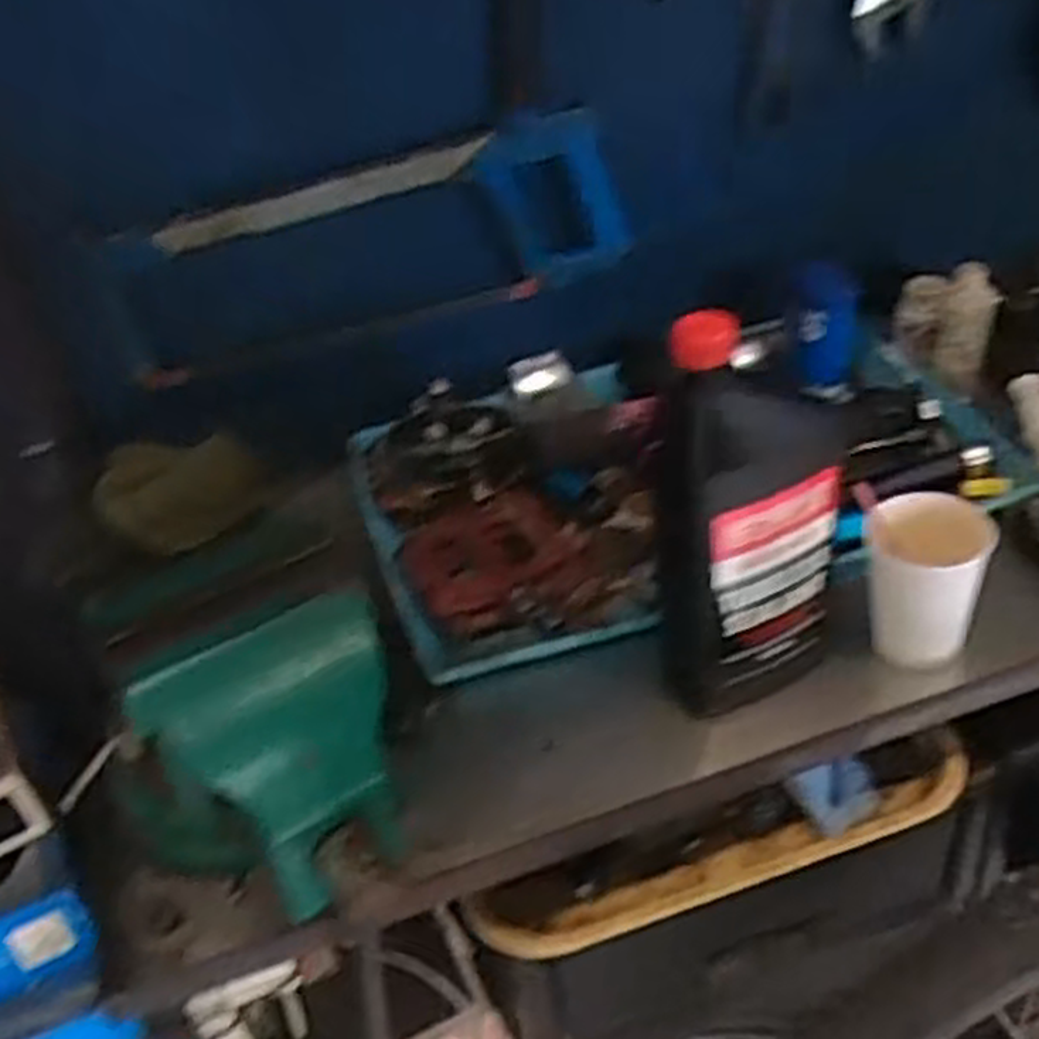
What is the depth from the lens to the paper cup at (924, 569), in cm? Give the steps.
Opposite edges: (931, 491), (931, 668)
Real size across the line of sight ~ 11.0 cm
Size in the image = 668 - 491 = 177 px
Focal length ~ 1110 px
Depth = focal length * real size / size in the image = 1110 * 11.0 / 177 = 69.0 cm
